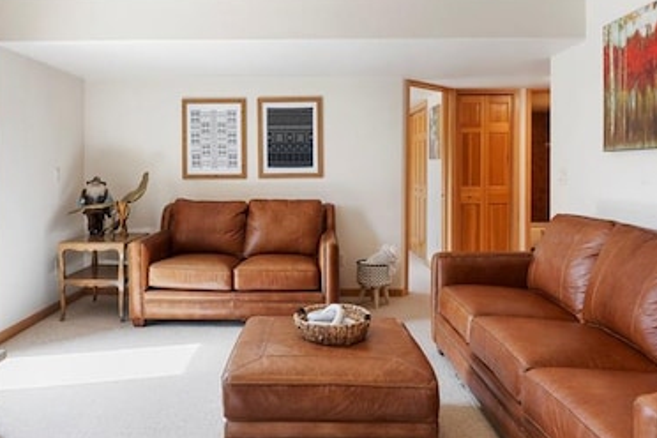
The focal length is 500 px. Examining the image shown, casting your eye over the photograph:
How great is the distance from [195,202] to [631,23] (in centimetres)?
340

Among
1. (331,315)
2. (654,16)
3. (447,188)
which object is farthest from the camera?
(447,188)

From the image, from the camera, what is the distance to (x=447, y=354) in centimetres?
306

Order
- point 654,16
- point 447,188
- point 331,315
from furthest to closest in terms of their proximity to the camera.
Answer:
point 447,188 > point 654,16 > point 331,315

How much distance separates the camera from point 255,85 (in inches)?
180

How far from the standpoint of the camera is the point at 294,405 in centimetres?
184

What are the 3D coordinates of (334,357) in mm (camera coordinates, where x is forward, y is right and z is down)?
(1979, 17, 526)

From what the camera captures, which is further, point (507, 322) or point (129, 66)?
point (129, 66)

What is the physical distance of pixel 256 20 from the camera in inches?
127

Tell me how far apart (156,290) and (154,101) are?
186 centimetres

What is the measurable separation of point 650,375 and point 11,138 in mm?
3892

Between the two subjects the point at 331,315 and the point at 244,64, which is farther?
the point at 244,64

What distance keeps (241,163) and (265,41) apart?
1.55 metres

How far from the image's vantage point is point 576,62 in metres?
3.57

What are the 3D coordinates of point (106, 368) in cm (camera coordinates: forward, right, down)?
(302, -134, 89)

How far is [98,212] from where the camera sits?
13.8ft

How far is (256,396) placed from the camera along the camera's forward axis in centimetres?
183

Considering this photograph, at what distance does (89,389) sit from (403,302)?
105 inches

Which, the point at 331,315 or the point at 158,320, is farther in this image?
the point at 158,320

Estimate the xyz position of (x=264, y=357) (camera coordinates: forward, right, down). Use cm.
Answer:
(196, -25, 53)

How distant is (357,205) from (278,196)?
29.5 inches

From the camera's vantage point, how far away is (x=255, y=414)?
1.84 m

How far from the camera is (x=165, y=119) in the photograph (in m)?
4.58
